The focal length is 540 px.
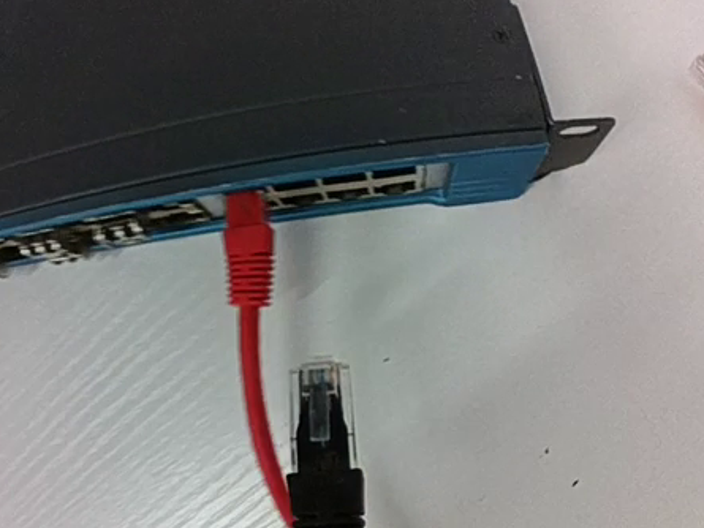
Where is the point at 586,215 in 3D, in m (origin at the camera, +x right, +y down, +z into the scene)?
(0.078, -0.017, 0.171)

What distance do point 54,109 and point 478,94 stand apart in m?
0.126

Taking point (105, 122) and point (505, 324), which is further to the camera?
point (505, 324)

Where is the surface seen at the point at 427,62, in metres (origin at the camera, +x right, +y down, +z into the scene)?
(0.021, -0.054, 0.139)

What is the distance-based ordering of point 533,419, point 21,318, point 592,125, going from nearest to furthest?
1. point 592,125
2. point 533,419
3. point 21,318

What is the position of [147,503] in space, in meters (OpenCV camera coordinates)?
(-0.068, 0.079, 0.160)

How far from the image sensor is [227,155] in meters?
0.138

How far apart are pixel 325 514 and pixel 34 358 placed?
144 millimetres

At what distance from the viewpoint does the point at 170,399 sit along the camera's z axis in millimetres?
168

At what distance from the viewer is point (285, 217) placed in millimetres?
172

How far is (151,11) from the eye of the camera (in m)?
0.153

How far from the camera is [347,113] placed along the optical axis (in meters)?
0.137

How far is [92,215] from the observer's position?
0.142m

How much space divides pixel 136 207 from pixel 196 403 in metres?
0.067

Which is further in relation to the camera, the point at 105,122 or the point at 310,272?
the point at 310,272

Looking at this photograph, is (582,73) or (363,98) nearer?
(363,98)

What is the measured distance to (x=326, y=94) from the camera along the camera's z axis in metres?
0.139

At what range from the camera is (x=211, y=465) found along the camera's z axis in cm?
16.2

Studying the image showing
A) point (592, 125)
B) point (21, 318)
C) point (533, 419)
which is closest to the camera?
point (592, 125)

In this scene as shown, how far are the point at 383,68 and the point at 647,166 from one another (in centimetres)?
10.3

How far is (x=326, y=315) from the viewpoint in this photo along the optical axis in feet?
0.558

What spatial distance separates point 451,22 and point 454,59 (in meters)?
0.013

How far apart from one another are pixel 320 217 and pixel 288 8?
67 millimetres
